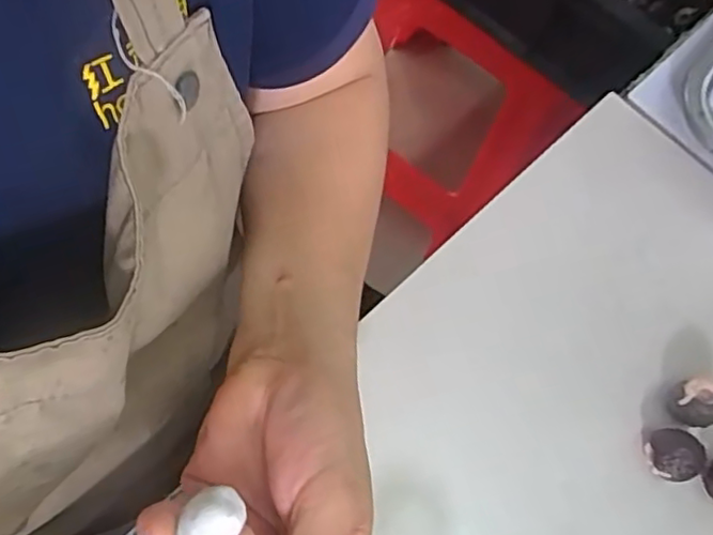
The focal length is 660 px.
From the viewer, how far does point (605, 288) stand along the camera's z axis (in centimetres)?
39.9

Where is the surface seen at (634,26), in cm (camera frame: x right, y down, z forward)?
(24.6, -21.8, 69.5)

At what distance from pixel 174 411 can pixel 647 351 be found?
10.20 inches

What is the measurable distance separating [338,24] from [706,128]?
0.225 m

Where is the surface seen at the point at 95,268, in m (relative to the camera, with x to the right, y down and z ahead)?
(-0.096, 0.000, 0.229)

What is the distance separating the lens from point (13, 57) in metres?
0.183

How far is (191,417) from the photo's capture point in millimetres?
383

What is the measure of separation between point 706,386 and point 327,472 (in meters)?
0.226

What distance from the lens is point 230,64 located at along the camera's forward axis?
0.256 metres

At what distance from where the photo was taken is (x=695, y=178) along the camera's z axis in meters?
0.426

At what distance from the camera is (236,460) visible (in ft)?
0.779

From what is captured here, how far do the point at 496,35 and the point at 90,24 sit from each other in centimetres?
68.9

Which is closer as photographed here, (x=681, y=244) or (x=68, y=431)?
(x=68, y=431)

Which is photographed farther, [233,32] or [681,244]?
[681,244]

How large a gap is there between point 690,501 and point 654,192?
17.2 cm

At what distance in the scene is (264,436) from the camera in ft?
0.764

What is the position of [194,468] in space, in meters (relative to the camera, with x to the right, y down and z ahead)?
(-0.063, 0.076, 0.238)

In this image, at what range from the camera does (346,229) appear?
31.0 centimetres

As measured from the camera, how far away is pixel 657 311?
15.59 inches

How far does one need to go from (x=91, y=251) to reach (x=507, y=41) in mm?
685
